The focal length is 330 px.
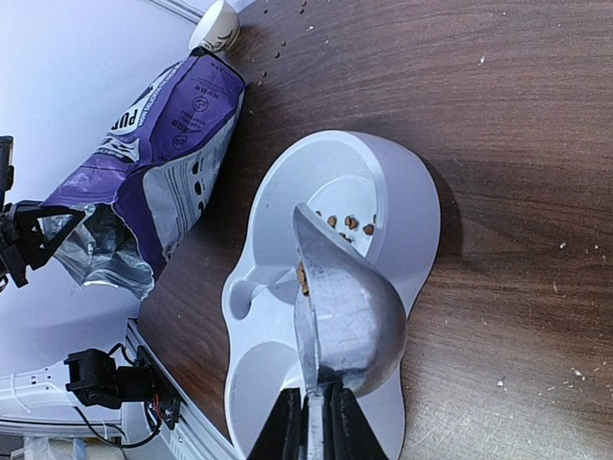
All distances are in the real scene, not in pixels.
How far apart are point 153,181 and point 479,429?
0.341 metres

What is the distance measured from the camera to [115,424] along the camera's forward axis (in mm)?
595

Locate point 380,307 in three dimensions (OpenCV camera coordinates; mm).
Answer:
(21, 24, 97)

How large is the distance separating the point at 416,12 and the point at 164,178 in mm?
302

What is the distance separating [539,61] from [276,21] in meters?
0.415

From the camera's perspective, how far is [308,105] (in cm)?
33.9

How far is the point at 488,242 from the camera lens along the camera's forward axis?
0.608ft

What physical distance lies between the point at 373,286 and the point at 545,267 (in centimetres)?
13.1

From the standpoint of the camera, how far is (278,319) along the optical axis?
0.229m

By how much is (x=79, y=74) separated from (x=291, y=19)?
1.512 ft

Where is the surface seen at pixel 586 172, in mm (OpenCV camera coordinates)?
(166, -34, 145)

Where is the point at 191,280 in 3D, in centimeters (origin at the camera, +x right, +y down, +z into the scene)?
(-17.4, 7.6, 44.7)

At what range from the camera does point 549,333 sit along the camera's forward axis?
14.6cm

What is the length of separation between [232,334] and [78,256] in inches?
9.09

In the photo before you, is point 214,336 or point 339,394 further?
point 214,336

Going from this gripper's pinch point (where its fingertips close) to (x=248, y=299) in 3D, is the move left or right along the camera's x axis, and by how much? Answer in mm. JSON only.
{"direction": "left", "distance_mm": 58}

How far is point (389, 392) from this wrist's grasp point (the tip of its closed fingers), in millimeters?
131

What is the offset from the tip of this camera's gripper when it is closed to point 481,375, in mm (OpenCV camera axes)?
(104, 37, 76)

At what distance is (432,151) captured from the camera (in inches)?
8.91

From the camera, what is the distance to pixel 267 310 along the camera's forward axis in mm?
240

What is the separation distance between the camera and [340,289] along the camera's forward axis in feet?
0.324

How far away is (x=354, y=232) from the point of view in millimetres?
252

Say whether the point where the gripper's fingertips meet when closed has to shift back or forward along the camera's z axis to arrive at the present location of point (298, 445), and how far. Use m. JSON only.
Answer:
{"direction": "back", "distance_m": 0.031}

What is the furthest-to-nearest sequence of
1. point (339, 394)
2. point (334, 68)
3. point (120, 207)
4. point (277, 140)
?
point (277, 140)
point (334, 68)
point (120, 207)
point (339, 394)

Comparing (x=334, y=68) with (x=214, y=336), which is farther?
(x=214, y=336)

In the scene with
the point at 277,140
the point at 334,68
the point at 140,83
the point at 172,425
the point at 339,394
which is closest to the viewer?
the point at 339,394

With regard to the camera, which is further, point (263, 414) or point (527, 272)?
point (263, 414)
